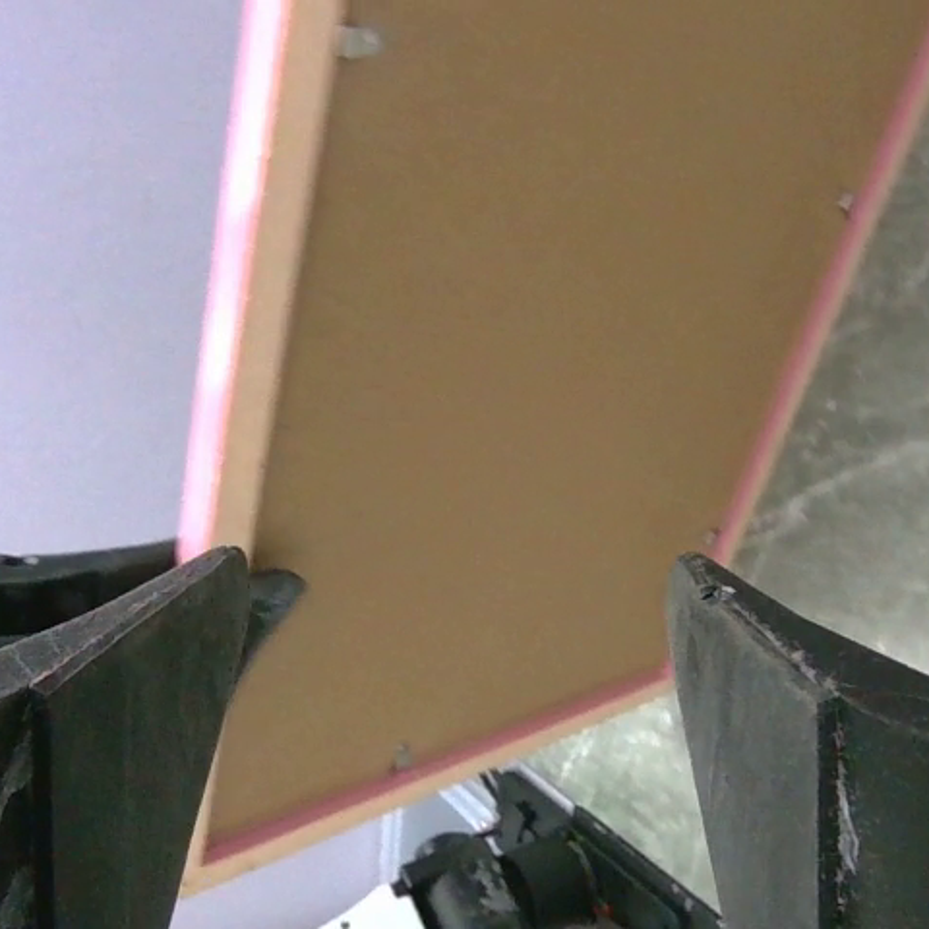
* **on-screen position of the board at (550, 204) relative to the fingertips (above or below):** above
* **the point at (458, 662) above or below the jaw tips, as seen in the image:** below
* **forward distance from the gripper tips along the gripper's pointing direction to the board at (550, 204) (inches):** 6.6
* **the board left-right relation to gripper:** right
